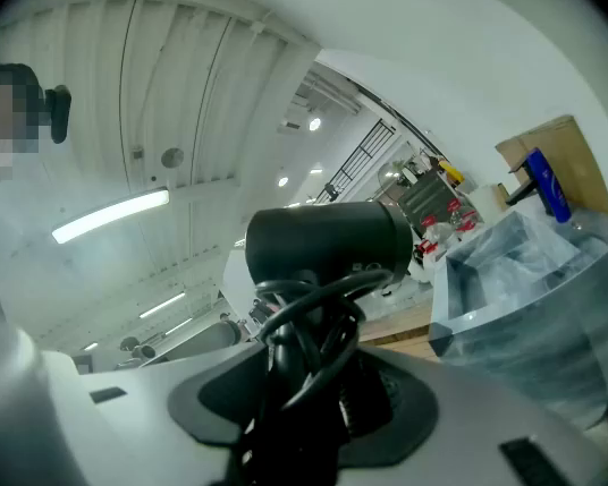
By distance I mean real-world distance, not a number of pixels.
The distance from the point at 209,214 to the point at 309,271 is 294 cm.
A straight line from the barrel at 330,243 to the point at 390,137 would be 640 cm long.
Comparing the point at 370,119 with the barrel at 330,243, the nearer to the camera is the barrel at 330,243.
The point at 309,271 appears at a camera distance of 11 cm.
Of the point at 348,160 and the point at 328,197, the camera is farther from the point at 328,197.
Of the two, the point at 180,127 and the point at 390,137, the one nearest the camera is the point at 180,127.
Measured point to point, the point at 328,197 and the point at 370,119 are 322 cm apart.
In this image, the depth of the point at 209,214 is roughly 257 cm.
